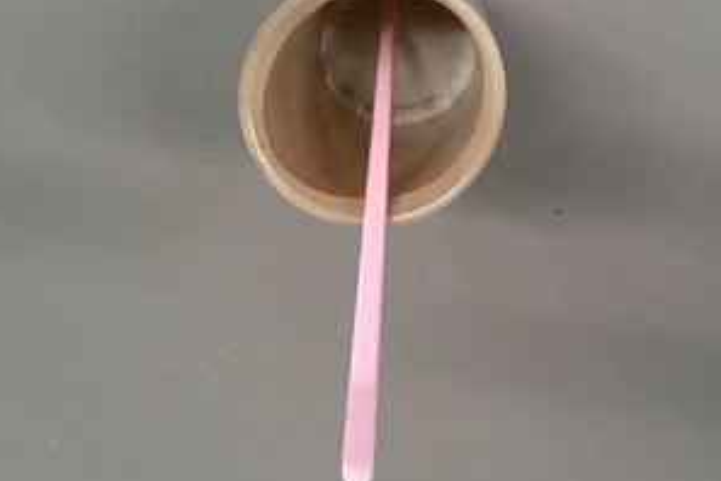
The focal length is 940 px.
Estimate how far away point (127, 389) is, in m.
0.457
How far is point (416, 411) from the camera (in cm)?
45.9
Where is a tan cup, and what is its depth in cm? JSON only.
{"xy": [309, 76], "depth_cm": 37.4}
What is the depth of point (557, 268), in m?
0.436
